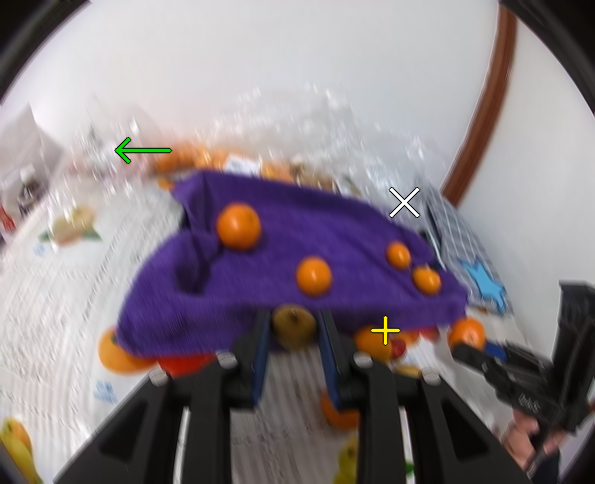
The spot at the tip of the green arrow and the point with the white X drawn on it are 46 cm apart.
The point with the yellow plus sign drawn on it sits 19 cm from the camera.
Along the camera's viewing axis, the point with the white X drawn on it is 38 cm out.
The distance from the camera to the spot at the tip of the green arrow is 20 cm.
